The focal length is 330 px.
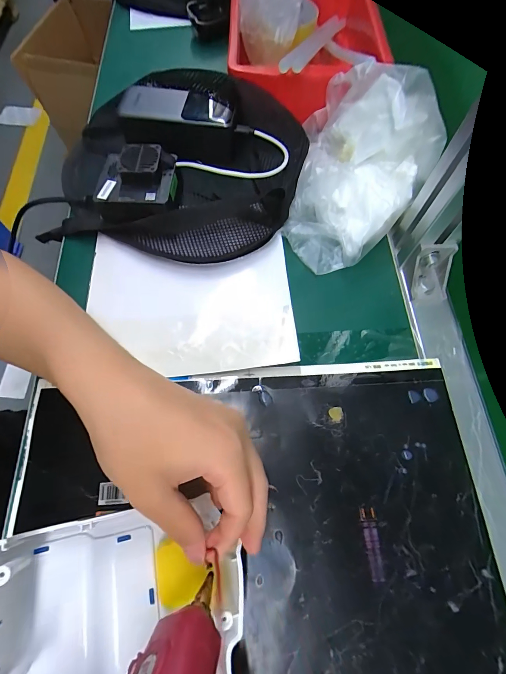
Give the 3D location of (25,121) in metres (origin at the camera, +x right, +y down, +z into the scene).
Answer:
(-1.158, -1.099, 1.667)

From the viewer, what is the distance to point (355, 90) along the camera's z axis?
0.32m

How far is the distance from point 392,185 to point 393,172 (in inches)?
0.62

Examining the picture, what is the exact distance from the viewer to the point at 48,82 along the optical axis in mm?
825

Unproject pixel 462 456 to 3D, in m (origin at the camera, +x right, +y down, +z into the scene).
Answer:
(0.170, 0.097, 0.266)

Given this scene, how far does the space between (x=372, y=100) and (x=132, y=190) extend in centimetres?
25.0

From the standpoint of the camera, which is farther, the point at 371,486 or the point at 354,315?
the point at 354,315

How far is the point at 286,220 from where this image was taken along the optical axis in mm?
344

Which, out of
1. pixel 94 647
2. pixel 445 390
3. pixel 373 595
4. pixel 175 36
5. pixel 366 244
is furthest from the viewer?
pixel 175 36

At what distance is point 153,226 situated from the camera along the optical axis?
13.51 inches

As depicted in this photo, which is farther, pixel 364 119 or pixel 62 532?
pixel 364 119

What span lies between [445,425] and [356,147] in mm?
285

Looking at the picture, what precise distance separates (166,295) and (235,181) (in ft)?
0.44

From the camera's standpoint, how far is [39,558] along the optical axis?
21.7cm

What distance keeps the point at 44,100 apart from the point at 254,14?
0.79 m

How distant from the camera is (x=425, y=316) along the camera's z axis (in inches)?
12.33

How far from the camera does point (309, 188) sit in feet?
1.03

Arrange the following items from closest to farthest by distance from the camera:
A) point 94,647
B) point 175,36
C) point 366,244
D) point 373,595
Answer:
point 94,647, point 373,595, point 366,244, point 175,36

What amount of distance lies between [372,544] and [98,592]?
0.635 ft

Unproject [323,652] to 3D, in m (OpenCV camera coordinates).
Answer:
(0.047, 0.214, 0.222)

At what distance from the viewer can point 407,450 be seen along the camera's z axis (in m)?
0.27

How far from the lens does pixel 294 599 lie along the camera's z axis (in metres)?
0.23

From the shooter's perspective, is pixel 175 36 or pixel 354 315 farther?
pixel 175 36
